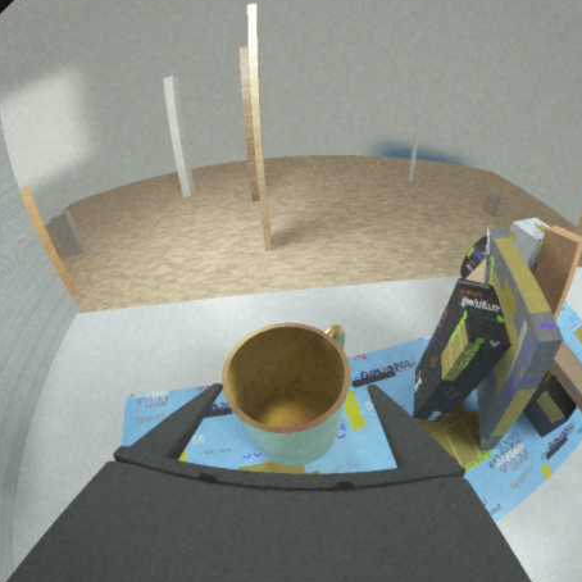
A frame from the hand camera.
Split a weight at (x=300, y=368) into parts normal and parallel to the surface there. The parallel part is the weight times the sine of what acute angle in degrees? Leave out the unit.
90
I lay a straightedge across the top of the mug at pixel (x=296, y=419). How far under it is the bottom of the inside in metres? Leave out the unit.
0.090
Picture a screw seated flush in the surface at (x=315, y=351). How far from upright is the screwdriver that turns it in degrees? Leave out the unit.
90
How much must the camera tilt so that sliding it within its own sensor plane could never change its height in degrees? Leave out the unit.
49
